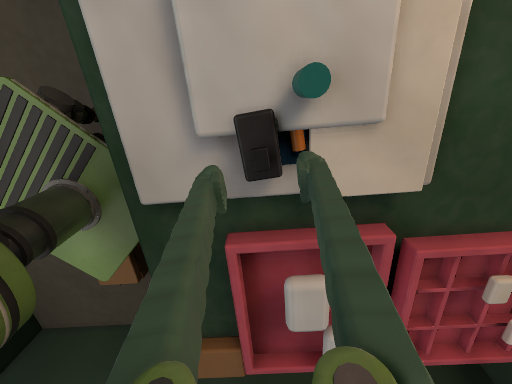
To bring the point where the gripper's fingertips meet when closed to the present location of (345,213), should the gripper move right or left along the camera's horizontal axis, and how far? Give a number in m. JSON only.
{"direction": "right", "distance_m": 0.043}

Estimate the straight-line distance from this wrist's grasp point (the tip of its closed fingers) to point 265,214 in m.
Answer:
0.341

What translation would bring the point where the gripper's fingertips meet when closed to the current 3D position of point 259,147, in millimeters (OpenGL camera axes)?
(2, 68, -186)

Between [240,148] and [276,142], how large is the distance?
0.068 m

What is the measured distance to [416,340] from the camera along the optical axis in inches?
28.66

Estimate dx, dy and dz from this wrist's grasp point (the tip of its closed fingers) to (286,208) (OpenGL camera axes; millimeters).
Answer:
(70, -54, -326)

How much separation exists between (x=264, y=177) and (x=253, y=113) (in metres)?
0.121

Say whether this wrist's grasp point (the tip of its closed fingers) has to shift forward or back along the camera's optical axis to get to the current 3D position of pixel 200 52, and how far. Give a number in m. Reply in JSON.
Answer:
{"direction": "forward", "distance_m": 0.145}

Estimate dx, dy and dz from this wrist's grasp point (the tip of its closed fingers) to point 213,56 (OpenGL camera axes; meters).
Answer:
(-0.076, 0.213, -0.147)

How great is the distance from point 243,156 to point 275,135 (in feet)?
0.233

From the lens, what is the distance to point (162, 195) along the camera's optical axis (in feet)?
1.722

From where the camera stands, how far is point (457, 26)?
1.295ft

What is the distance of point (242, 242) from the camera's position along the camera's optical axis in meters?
0.540

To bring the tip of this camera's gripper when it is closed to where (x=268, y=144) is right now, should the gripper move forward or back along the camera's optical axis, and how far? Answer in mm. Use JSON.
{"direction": "forward", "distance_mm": 188}

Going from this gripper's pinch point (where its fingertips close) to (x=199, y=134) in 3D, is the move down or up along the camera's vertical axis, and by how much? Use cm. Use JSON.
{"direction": "up", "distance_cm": 9.5}

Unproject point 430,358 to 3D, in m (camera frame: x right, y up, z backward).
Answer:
(0.534, -0.509, -0.697)

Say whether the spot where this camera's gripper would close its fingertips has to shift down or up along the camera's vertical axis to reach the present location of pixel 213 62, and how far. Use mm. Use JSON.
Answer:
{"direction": "up", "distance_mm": 205}

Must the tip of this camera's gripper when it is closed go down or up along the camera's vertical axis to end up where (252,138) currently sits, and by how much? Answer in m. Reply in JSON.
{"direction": "up", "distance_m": 0.085}

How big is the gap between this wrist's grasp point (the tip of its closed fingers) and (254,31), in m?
0.278

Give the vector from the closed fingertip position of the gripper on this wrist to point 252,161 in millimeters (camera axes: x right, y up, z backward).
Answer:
(-11, 43, -191)
